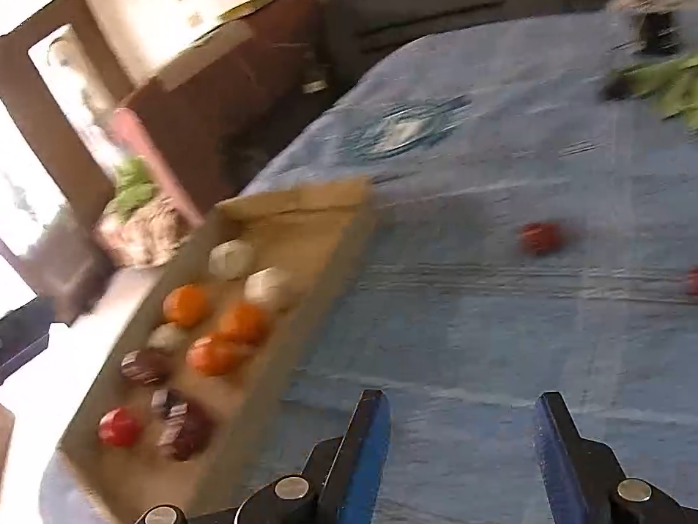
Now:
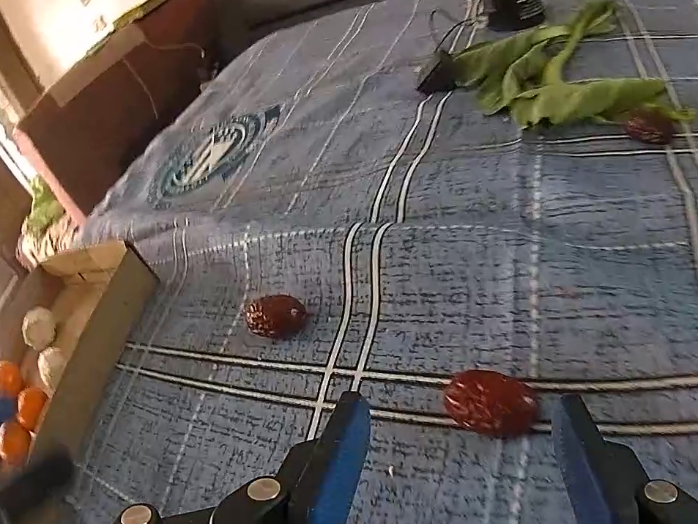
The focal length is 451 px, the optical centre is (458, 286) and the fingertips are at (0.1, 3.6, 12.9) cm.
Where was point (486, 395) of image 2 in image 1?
out of view
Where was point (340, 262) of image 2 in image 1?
[586, 205]
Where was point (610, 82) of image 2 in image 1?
out of view
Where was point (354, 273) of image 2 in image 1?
[604, 211]
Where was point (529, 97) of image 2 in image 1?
[697, 107]
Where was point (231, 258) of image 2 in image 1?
[474, 201]
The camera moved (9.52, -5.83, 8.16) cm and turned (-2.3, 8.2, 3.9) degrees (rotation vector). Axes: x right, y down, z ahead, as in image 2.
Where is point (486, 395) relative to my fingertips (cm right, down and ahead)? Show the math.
Same point in image 1: out of view, so can't triangulate
Estimated depth ≈ 14.3 cm
Right of the camera = (x - centre x) × depth / focal length = (486 - 458) × 14.3 / 451 = 0.9 cm
Down from the camera = (y - centre y) × depth / focal length = (395 - 286) × 14.3 / 451 = 3.5 cm
From the fingertips = (right, down, depth) - fingertips = (0.9, 3.5, 14.3) - (0.1, 3.6, 12.9) = (0.8, -0.1, 1.4) cm
Would closing now pinch that exact spot? maybe
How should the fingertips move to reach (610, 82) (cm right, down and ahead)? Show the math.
Same point in image 1: out of view, so can't triangulate
Estimated depth ≈ 23.0 cm
Right of the camera ≈ 8.8 cm
Down from the camera ≈ -11.7 cm
From the fingertips = (right, down, depth) - fingertips = (8.8, -11.7, 23.0) - (0.1, 3.6, 12.9) = (8.7, -15.3, 10.1) cm
Would closing now pinch that exact spot? no
